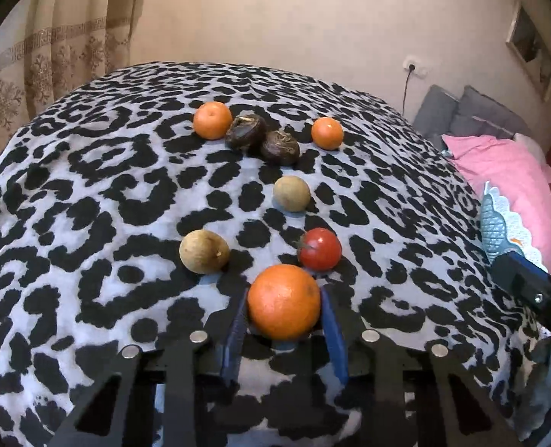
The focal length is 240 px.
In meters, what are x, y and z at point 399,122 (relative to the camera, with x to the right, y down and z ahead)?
(0.275, -0.232, 0.440)

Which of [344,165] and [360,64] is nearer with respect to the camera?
[344,165]

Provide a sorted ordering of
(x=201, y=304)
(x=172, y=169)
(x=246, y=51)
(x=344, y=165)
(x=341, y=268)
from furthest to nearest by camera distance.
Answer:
(x=246, y=51) → (x=344, y=165) → (x=172, y=169) → (x=341, y=268) → (x=201, y=304)

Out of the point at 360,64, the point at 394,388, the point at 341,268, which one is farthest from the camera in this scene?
the point at 360,64

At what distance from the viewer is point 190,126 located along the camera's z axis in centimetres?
22.8

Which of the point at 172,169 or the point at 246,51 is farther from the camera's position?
the point at 246,51

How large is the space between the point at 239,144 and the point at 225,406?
0.660ft

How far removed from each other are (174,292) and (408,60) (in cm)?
151.8

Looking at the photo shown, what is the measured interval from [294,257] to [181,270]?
0.073 meters

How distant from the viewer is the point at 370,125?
0.348m

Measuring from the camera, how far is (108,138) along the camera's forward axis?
18.8 cm

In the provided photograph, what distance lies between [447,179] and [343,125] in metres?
0.211

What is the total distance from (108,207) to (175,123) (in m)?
0.129

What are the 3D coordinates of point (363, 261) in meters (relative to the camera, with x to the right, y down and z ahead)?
(0.065, 0.028, 0.165)

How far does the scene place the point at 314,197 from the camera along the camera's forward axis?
20.1 cm

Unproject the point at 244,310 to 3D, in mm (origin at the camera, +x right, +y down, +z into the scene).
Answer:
(-15, 40, 102)

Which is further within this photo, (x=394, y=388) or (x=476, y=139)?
(x=476, y=139)

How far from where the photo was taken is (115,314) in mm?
99

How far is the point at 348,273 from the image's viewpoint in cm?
15.5

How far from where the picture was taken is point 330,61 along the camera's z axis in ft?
3.206

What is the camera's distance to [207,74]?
35.0 cm

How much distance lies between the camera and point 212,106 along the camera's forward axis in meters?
0.205

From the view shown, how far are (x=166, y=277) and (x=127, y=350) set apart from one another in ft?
0.209
